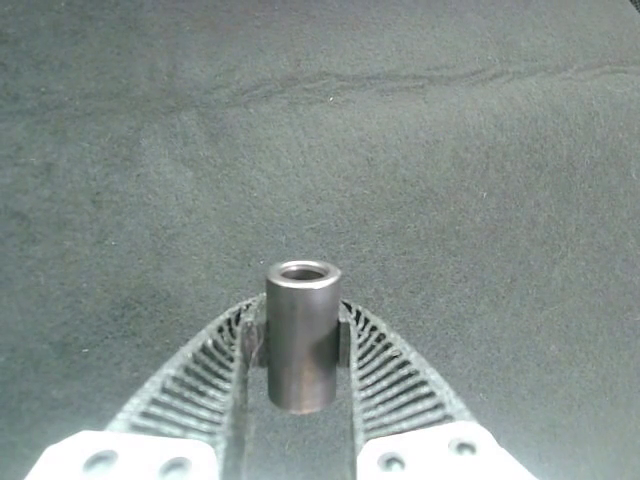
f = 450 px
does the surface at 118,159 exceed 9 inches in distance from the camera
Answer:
no
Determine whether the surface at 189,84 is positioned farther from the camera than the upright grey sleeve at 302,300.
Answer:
yes
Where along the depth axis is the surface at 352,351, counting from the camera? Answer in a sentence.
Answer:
In this image, the depth of the surface at 352,351 is roughly 4.3 inches.
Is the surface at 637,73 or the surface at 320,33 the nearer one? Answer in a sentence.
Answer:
Depth-wise, of the surface at 637,73 and the surface at 320,33, the nearer is the surface at 320,33.
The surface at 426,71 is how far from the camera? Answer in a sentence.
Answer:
The depth of the surface at 426,71 is 10.3 inches.
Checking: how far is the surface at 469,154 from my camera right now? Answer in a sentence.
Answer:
Seen from the camera, the surface at 469,154 lies at a depth of 9.6 inches.
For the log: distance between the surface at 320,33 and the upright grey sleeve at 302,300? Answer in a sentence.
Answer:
The estimated distance from the upright grey sleeve at 302,300 to the surface at 320,33 is 7.3 inches.
